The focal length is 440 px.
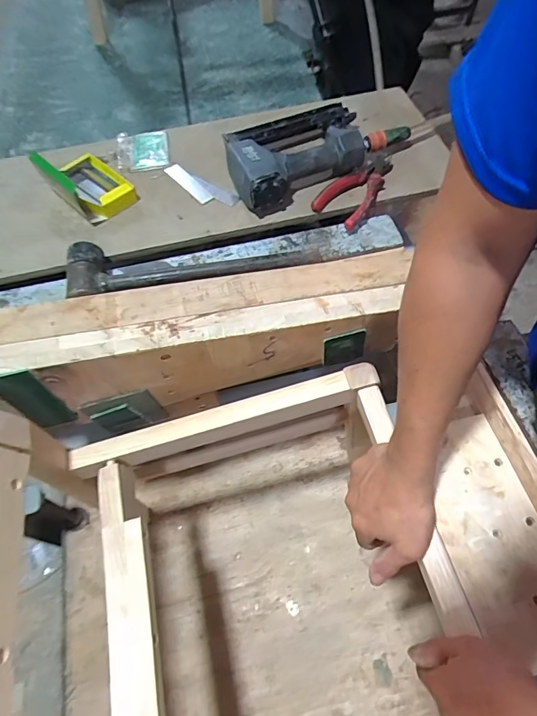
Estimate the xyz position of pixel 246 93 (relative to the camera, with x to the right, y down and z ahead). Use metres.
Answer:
(-0.053, -0.630, 1.049)

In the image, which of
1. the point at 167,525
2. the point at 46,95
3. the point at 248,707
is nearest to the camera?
the point at 248,707

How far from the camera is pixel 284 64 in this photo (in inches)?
43.70

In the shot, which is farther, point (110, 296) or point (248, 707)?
point (248, 707)

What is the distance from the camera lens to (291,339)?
55.8 centimetres

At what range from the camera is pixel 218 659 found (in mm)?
785

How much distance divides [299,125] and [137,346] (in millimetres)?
454

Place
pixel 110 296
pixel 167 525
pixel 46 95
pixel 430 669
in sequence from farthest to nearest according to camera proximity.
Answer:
pixel 46 95 > pixel 167 525 > pixel 110 296 > pixel 430 669

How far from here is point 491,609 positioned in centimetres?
43.1

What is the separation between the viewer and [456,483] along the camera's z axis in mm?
499

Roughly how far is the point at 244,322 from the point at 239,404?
107 mm

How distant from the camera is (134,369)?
53.0cm

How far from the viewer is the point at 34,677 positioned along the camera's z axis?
1059 millimetres

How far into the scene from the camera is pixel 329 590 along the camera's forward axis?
0.820m

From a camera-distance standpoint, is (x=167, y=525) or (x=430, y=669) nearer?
(x=430, y=669)

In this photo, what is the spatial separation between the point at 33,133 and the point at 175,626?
107.7 centimetres

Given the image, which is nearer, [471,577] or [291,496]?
[471,577]

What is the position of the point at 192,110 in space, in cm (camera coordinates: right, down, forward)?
(-18.0, -58.9, 104.4)

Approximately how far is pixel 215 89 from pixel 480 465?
1.033 meters

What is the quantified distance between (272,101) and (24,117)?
578 millimetres

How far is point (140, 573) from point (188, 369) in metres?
0.241

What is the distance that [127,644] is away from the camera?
1.541 feet

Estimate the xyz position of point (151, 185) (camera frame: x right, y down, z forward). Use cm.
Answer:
(-18.1, -26.7, 68.0)
